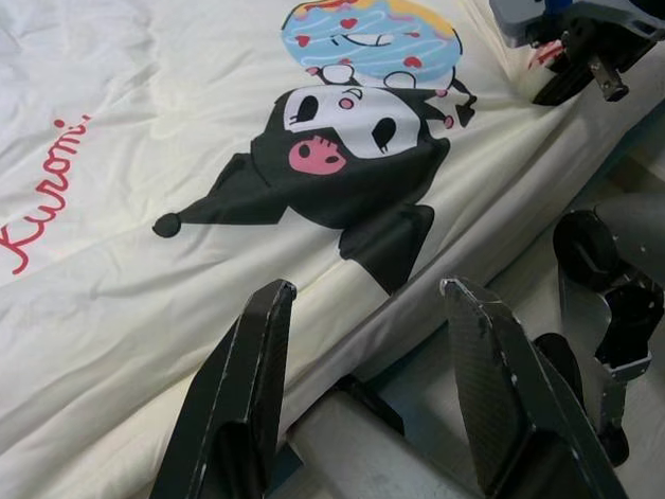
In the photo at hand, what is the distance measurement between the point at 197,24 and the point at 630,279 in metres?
0.498

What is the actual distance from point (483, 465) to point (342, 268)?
0.728 feet

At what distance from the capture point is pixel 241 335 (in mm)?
84

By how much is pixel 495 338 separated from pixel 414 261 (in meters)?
0.242

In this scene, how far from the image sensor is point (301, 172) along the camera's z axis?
0.317 meters

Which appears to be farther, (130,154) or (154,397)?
(130,154)

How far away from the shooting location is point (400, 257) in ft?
1.033

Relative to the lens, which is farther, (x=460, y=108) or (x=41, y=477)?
(x=460, y=108)

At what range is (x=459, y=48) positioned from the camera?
0.385 m

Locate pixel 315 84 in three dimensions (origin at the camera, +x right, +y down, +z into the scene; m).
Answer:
(-0.015, -0.139, 0.366)

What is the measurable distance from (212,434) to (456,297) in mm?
64

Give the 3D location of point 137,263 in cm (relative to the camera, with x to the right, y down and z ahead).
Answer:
(-13.2, 1.0, 29.5)

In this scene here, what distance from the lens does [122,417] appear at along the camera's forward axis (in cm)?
26.3

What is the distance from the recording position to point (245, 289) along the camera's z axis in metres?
0.294

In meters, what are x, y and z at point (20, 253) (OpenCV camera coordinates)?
(-0.217, 0.003, 0.304)

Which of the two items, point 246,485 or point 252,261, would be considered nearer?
point 246,485

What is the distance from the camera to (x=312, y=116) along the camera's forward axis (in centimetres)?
34.5

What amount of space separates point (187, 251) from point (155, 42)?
0.223 metres

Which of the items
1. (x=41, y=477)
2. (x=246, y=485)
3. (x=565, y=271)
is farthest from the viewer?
(x=565, y=271)

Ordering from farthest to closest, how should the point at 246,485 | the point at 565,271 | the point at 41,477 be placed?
1. the point at 565,271
2. the point at 41,477
3. the point at 246,485

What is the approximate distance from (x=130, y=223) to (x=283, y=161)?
0.117 meters

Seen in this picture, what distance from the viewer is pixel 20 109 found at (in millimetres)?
360

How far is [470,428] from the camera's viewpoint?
91 millimetres
